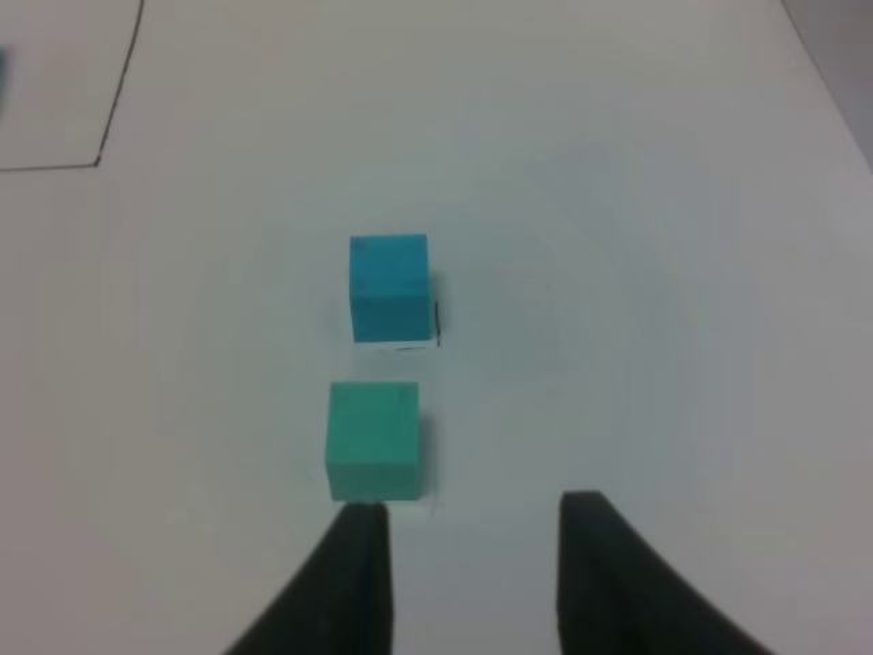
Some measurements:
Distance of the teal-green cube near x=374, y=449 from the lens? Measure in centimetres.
In camera coordinates, the teal-green cube near x=374, y=449 has a depth of 35.9 centimeters.
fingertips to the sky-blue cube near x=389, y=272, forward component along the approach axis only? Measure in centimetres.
The approach depth from the fingertips to the sky-blue cube near x=389, y=272 is about 29.6 centimeters.
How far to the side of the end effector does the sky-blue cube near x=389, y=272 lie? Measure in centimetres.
Measured left/right from the fingertips, the sky-blue cube near x=389, y=272 sits 1.9 centimeters to the left.
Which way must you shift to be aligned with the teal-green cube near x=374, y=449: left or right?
The lateral correction needed for the teal-green cube near x=374, y=449 is to the left.
